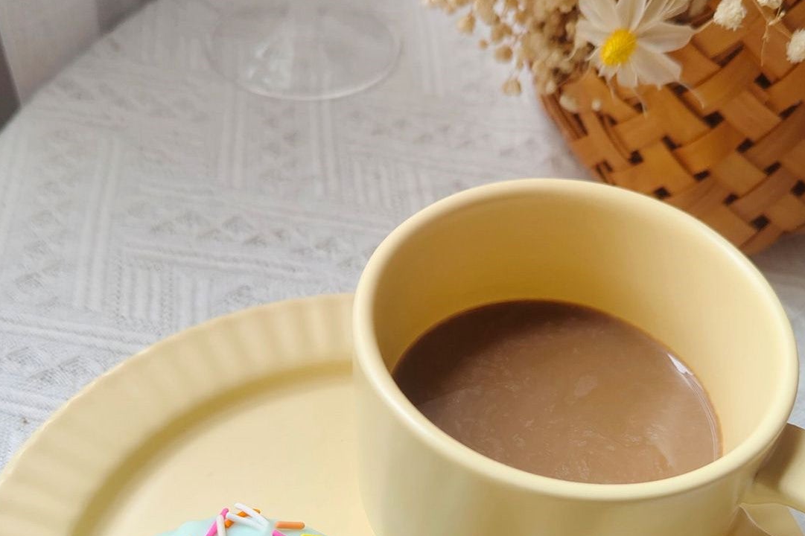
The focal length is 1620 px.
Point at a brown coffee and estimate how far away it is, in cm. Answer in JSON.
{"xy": [561, 394], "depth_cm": 39.0}
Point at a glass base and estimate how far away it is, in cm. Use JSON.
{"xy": [303, 51], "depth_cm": 54.3}
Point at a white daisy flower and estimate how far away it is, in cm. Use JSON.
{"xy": [632, 30], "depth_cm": 41.9}
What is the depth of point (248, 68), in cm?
53.8
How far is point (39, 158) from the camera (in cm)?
50.0
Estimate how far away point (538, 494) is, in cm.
32.5
